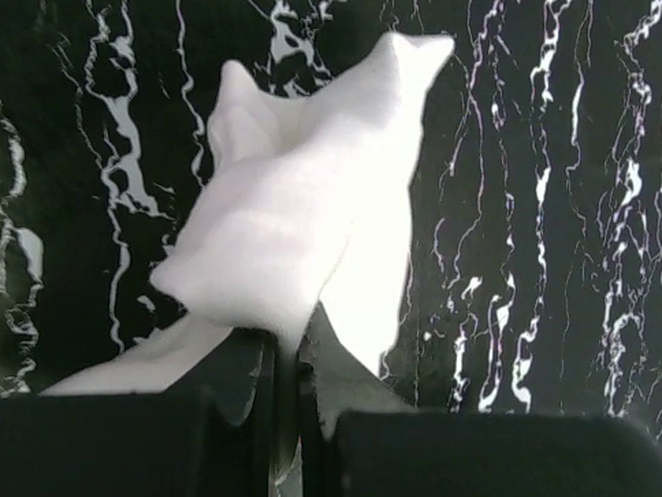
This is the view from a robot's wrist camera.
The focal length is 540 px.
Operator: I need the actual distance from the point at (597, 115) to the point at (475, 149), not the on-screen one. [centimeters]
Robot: 14.0 cm
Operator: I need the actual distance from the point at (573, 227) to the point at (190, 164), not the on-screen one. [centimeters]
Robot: 34.0 cm
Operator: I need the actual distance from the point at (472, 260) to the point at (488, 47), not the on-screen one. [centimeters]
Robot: 15.4 cm
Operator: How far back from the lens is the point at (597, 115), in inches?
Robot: 17.9 in
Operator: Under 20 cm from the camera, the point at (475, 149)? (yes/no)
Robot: No
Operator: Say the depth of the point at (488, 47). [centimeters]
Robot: 37.6 cm
